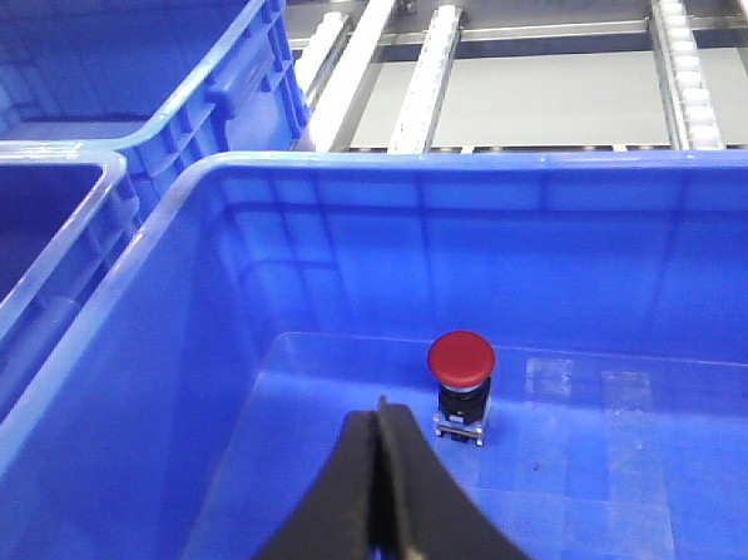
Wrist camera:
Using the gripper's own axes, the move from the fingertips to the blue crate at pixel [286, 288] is 6.0 cm to the left, 8.4 cm down and 31.4 cm forward.
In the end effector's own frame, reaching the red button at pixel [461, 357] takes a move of 5.2 cm to the right, 9.0 cm down and 21.6 cm forward.
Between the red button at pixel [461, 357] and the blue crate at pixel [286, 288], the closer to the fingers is the red button.
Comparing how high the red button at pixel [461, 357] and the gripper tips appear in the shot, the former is higher.
